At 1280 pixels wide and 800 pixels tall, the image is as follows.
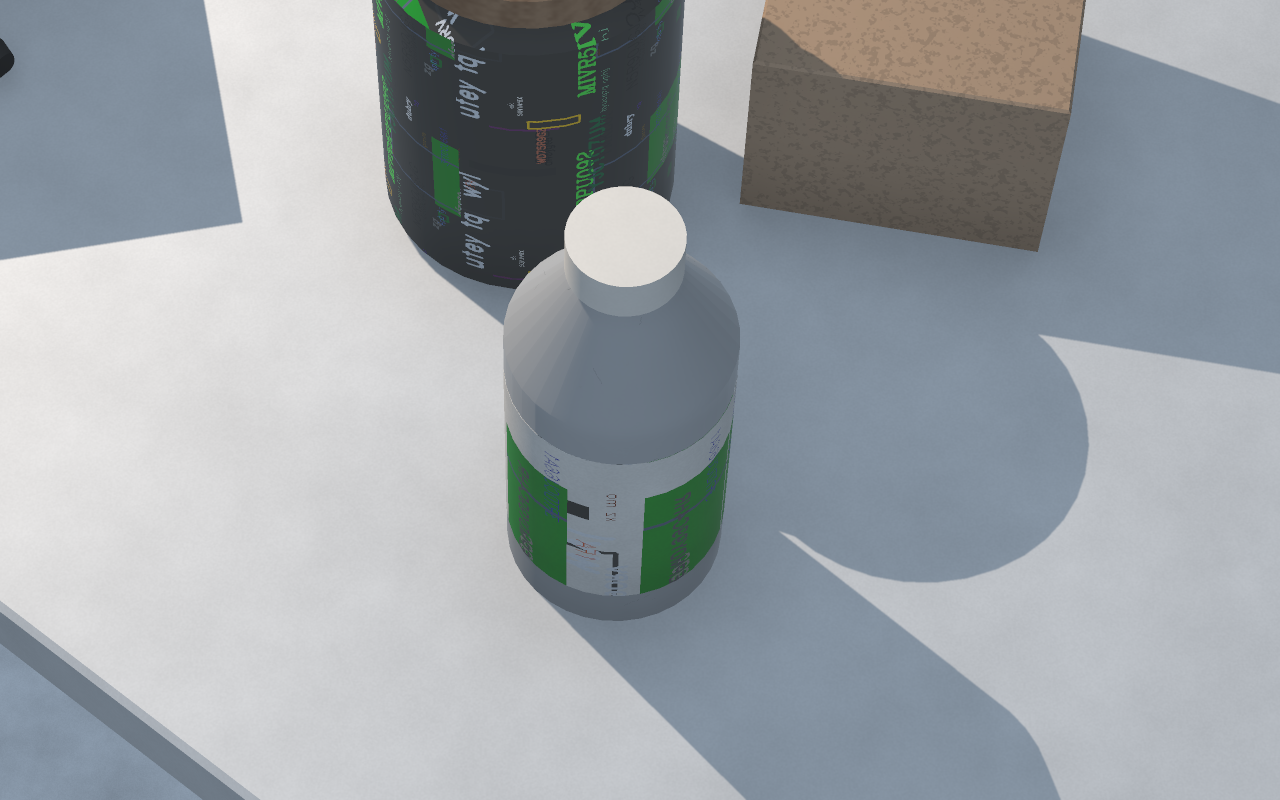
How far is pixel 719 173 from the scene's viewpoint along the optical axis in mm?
935

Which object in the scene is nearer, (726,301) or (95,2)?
(726,301)

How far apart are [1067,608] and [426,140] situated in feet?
0.733

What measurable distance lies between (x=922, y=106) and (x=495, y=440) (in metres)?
0.156

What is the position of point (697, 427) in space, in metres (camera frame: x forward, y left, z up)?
(0.778, -0.015, -0.007)

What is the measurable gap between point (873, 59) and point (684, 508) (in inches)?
5.92

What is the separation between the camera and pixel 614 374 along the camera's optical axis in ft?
2.491

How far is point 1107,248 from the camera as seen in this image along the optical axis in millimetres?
924

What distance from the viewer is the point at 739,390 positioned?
0.894 meters

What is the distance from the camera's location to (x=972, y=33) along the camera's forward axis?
0.876 m

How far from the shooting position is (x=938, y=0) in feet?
2.895

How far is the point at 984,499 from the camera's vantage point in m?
0.876

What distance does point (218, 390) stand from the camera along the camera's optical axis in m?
0.889

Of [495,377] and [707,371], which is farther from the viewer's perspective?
[495,377]

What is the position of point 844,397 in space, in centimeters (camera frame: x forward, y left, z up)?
(89.3, -6.0, 0.1)

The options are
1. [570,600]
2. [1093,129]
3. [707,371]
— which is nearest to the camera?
[707,371]

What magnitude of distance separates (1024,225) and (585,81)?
0.526 feet

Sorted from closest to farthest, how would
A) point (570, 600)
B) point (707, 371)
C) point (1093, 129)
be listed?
point (707, 371) < point (570, 600) < point (1093, 129)

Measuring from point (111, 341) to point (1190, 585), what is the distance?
1.053ft

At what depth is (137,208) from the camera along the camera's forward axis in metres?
0.922

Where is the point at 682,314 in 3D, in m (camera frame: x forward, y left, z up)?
(0.760, -0.011, 0.021)

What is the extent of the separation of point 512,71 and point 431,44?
23 mm

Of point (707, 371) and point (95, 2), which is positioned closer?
point (707, 371)
